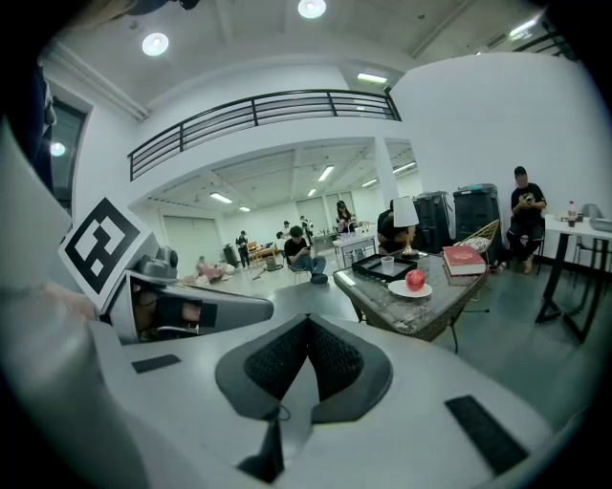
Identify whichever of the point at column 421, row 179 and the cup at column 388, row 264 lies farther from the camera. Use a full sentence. For the point at column 421, row 179 versus the cup at column 388, row 264, the deeper object is the point at column 421, row 179.
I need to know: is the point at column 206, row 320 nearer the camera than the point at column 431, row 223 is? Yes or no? yes
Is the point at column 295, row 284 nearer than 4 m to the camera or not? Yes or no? yes
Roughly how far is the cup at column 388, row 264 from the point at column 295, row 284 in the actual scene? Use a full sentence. A straight line from the cup at column 388, row 264 to the point at column 295, row 284 would be 2.24 m long.
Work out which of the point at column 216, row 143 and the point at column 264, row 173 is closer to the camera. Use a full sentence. Of the point at column 216, row 143 and the point at column 264, row 173, the shallower in depth is the point at column 216, row 143.
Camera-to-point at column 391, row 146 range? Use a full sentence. Measured from the camera, the point at column 391, row 146 is 3.15 m away.
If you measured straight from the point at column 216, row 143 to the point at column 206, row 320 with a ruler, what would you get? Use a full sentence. In the real scene, the point at column 216, row 143 and the point at column 206, row 320 are separated by 2.96 m, point to point.
